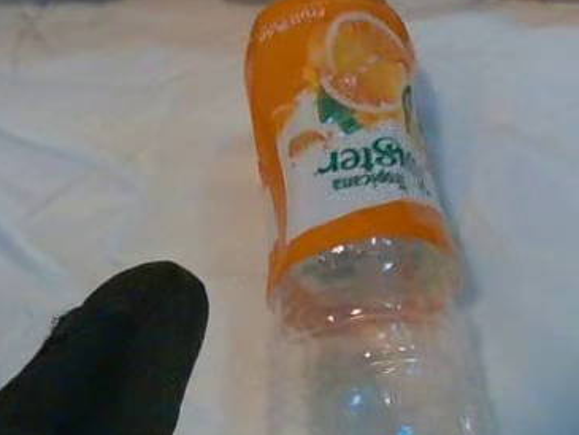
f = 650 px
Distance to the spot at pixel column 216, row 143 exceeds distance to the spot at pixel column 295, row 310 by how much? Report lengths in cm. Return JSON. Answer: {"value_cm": 7.8}
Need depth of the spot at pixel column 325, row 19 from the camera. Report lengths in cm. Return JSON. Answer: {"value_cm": 19.0}
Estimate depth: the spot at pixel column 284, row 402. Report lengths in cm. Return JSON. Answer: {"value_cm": 18.4}
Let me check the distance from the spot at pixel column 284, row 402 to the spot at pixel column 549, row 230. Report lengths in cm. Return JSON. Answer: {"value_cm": 9.7}
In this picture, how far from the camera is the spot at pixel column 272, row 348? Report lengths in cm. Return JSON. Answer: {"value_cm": 19.4}
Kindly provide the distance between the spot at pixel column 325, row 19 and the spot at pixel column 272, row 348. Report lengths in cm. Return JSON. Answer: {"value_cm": 9.9}
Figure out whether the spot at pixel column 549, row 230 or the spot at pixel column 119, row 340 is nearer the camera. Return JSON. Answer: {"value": "spot at pixel column 119, row 340"}
